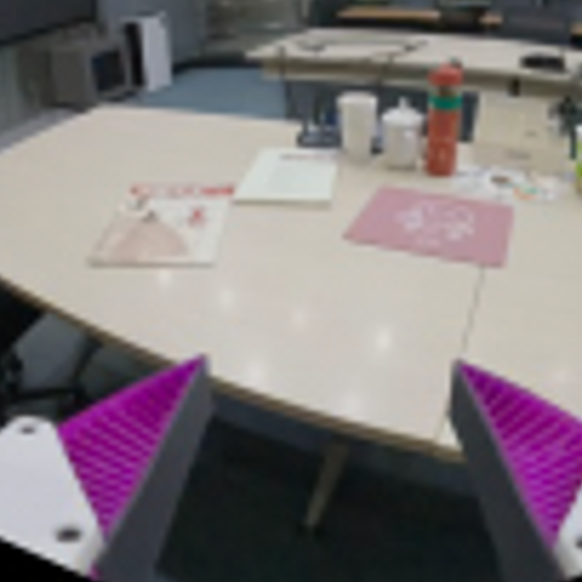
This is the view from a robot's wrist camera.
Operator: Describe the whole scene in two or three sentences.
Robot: The view looks over a pale table in an indoor room, with a gripper's purple-lined fingers in the foreground. A magazine or booklet, a whitish sheet and a pink sheet lie on the table, with white containers and a red bottle behind them. Another light table stands in the background.
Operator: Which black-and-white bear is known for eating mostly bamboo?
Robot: The giant panda
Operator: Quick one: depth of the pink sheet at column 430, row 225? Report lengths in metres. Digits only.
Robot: 0.815
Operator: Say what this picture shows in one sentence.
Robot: A two-fingered gripper faces a pale table holding a magazine, some flat sheets, a red bottle and white containers.
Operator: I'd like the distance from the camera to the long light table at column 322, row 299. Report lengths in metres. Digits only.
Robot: 0.681
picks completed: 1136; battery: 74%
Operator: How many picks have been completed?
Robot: 1136 picks
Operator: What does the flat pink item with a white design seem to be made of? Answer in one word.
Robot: Paper
